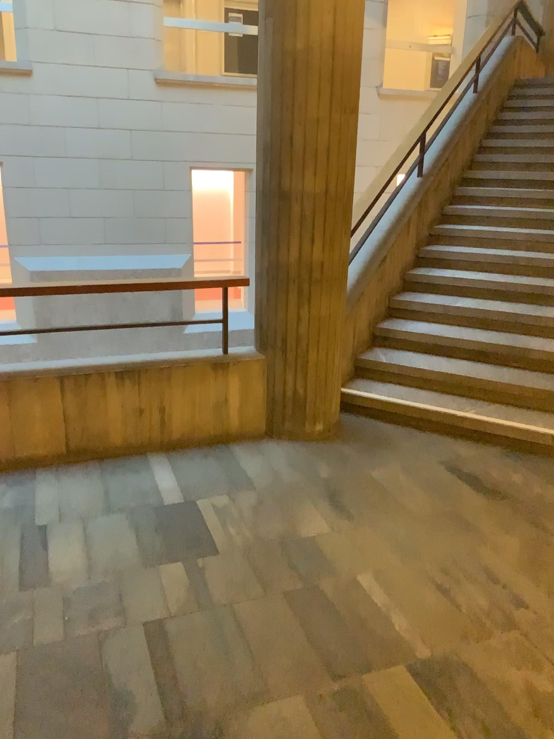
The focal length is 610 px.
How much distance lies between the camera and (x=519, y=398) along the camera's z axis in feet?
12.4

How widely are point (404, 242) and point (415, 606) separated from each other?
3.18 m

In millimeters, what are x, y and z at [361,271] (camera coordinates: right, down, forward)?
(604, -641, 4371)

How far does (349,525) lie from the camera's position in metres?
2.74

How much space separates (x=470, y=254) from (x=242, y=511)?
313cm

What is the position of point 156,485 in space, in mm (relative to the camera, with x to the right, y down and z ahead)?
(-598, 615, 3057)

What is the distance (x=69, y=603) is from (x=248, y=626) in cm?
65

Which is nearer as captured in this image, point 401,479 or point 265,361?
point 401,479

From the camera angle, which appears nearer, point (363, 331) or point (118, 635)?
point (118, 635)

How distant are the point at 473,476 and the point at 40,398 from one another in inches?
89.9

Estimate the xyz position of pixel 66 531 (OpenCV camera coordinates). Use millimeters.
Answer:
(-896, 726, 2627)

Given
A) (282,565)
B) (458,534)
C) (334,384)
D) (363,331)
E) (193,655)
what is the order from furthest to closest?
(363,331) > (334,384) > (458,534) > (282,565) > (193,655)

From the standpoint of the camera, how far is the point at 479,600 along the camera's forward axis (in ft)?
7.46

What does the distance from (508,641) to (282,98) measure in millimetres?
2587

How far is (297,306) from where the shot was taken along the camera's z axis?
3406 millimetres

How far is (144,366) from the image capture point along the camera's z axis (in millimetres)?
3328

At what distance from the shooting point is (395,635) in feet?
6.87

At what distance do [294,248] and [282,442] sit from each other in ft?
3.66

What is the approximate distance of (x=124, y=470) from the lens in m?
3.19

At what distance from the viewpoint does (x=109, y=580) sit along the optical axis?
2.32 metres

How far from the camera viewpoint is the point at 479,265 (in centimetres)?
480

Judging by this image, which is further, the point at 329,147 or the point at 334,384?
the point at 334,384

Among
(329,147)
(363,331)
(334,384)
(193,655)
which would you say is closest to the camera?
(193,655)
